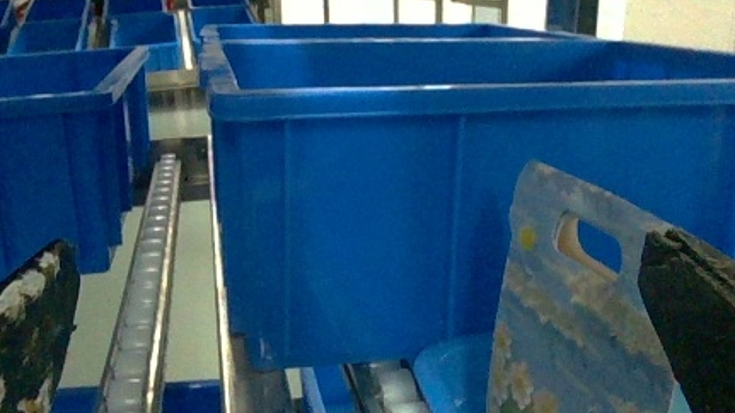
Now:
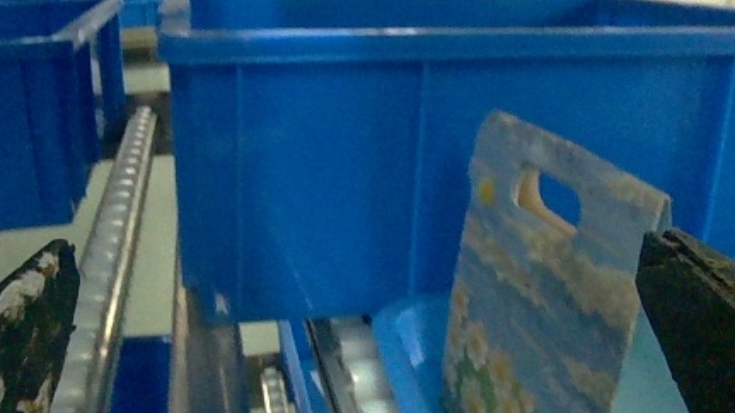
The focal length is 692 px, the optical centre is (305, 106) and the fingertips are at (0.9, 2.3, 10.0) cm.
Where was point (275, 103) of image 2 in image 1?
[318, 156]
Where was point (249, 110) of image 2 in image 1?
[295, 163]
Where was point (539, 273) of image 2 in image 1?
[583, 316]
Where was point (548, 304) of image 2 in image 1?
[592, 345]
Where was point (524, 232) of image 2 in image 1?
[566, 277]
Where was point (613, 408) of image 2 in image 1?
out of view
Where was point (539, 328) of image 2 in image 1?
[584, 369]
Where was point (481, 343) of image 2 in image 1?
[526, 384]
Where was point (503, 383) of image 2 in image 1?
out of view
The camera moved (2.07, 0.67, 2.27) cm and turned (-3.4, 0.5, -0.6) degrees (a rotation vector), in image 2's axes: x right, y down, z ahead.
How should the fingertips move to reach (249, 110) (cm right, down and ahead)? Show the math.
Match in image 1: (295, 163)
Lens distortion: small
Corrected for the turn = (295, 163) rotated by (3.4, -0.5, 0.6) degrees = (289, 122)
Shift in x = 289 - 249 = 40 px
Pixels from centre = 289 - 305 = -16 px
Depth = (focal length × move right - pixels from centre × move ahead) / shift = (692 × 2.07 - (-16) × 2.27) / 40 = (1432.44 - (-36.32)) / 40 = 1468.76 / 40 = 36.7 cm
Right of the camera = (x - centre x) × depth / focal length = (249 - 305) × 36.7 / 692 = -3.0 cm
Down from the camera = (y - centre y) × depth / focal length = (110 - 106) × 36.7 / 692 = 0.2 cm
From the fingertips = (right, down, depth) - fingertips = (-3.0, 0.2, 36.7) - (0.9, 2.3, 10.0) = (-3.9, -2.1, 26.7) cm
Would the fingertips close on that exact spot? no
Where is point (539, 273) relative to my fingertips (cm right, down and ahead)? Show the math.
Match in image 1: (583, 316)
Lens distortion: small
Corrected for the turn = (583, 316) rotated by (3.4, -0.5, 0.6) degrees = (570, 274)
Shift in x = 570 - 539 = 31 px
Pixels from centre = 570 - 305 = 265 px
Depth = (focal length × move right - pixels from centre × move ahead) / shift = (692 × 2.07 - 265 × 2.27) / 31 = (1432.44 - 601.55) / 31 = 830.89 / 31 = 26.8 cm
Right of the camera = (x - centre x) × depth / focal length = (539 - 305) × 26.8 / 692 = 9.1 cm
Down from the camera = (y - centre y) × depth / focal length = (273 - 106) × 26.8 / 692 = 6.5 cm
From the fingertips = (right, down, depth) - fingertips = (9.1, 6.5, 26.8) - (0.9, 2.3, 10.0) = (8.2, 4.2, 16.8) cm
Would the fingertips close on that exact spot? no
